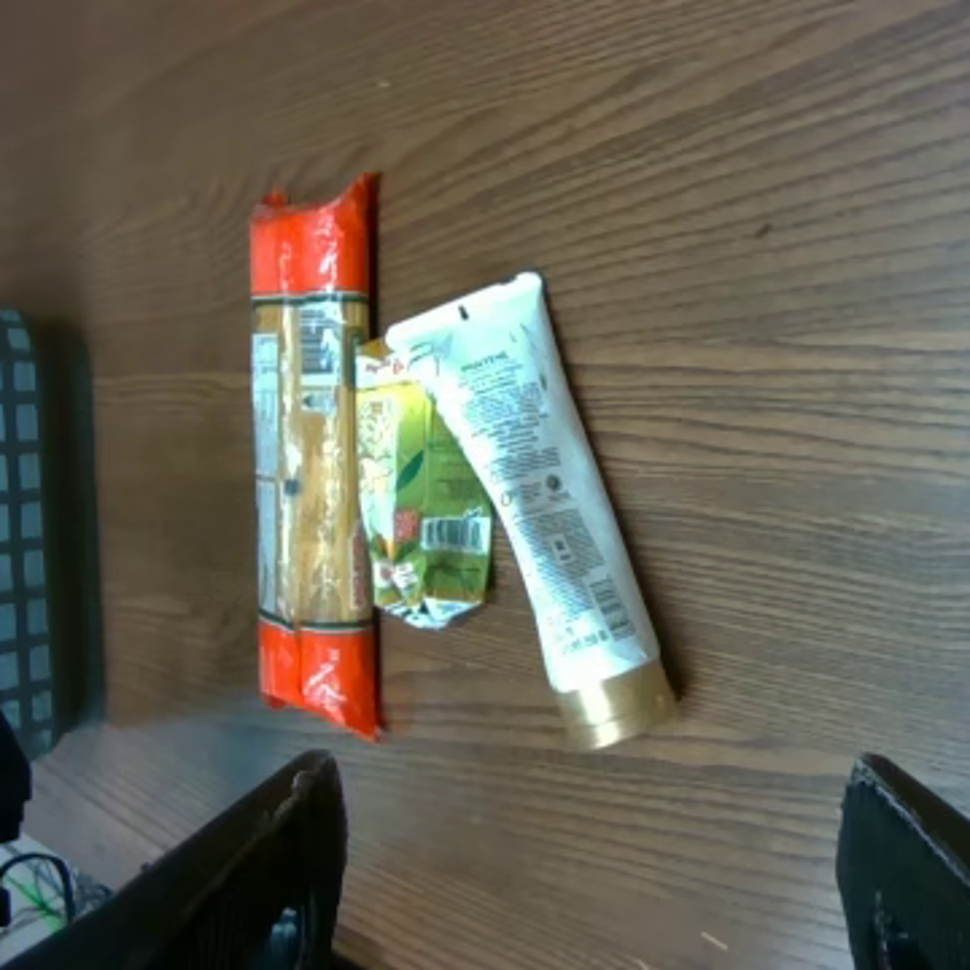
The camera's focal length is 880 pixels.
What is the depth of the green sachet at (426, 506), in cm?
42.9
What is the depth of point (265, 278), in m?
0.48
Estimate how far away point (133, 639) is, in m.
0.67
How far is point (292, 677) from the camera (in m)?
0.49
